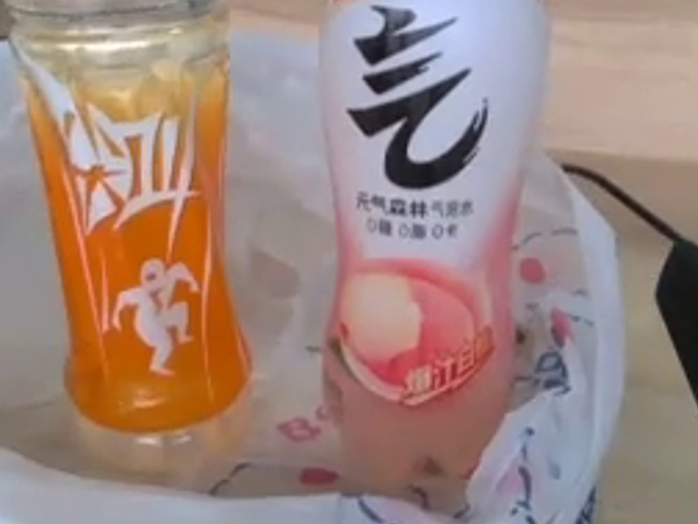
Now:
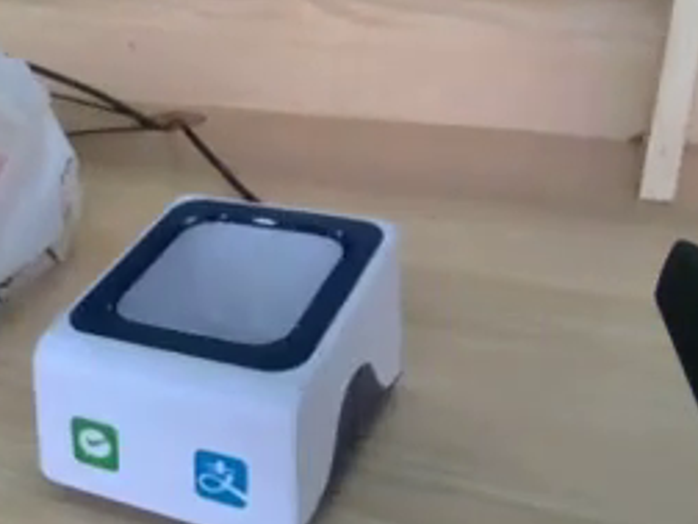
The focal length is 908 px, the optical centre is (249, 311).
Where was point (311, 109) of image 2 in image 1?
[690, 155]
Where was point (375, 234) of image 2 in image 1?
out of view
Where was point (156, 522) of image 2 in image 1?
out of view
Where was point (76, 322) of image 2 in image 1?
out of view
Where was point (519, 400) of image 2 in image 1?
out of view
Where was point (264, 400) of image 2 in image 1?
out of view
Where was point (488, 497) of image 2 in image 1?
out of view
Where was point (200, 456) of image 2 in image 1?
out of view
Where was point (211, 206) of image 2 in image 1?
out of view
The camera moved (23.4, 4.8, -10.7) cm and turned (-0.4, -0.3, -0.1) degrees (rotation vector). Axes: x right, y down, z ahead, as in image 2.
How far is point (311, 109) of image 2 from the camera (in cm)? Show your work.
Match in image 1: (690, 155)
Lens distortion: small
Without the rotation = (690, 155) rotated by (0.4, 0.3, 0.1) degrees = (697, 149)
Parallax in x = 697 - 311 = 386 px
Pixels from centre = 697 - 249 = 448 px
Depth = (focal length * move right - pixels from centre * move ahead) / parallax = (908 * 23.4 - 448 * (-10.7)) / 386 = (21247.2 - (-4793.6)) / 386 = 26040.8 / 386 = 67.5 cm
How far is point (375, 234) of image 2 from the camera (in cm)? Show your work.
Match in image 1: out of view, so can't triangulate
Estimated depth ≈ 33.8 cm
